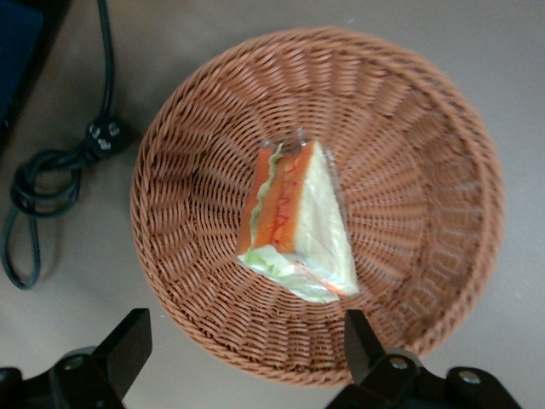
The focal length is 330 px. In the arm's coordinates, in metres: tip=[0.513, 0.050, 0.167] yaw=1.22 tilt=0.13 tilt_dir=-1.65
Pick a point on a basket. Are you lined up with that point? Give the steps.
Basket: at (417, 164)
Where the gripper would land: (264, 276)
Gap right in the image ≈ 0.119 m
Gap up in the image ≈ 0.064 m
Image right, in the arm's axes = (cos(yaw), sin(yaw)) = (cos(1.22), sin(1.22)) = (0.344, 0.939)
Image up, in the arm's axes = (-sin(yaw), cos(yaw)) = (-0.939, 0.344)
Move = gap right · image right + gap up · image up = 0.119 · (0.344, 0.939) + 0.064 · (-0.939, 0.344) = (-0.019, 0.134) m
New position = tip + move = (0.513, 0.050) + (-0.019, 0.134) = (0.494, 0.184) m
Distance to move = √((-0.019)² + 0.134²) = 0.135 m
Lined up (within 0.02 m)? 0.135 ≥ 0.02, so no
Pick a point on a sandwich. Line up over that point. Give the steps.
Sandwich: at (294, 242)
Where the gripper would land: (264, 276)
Gap right in the image ≈ 0.020 m
Gap up in the image ≈ 0.027 m
Image right, in the arm's axes = (cos(yaw), sin(yaw)) = (cos(1.22), sin(1.22)) = (0.344, 0.939)
Image up, in the arm's axes = (-sin(yaw), cos(yaw)) = (-0.939, 0.344)
Move = gap right · image right + gap up · image up = 0.020 · (0.344, 0.939) + 0.027 · (-0.939, 0.344) = (-0.018, 0.028) m
New position = tip + move = (0.513, 0.050) + (-0.018, 0.028) = (0.495, 0.078) m
Distance to move = √((-0.018)² + 0.028²) = 0.033 m
Lined up before moving (within 0.02 m)? 0.033 ≥ 0.02, so no
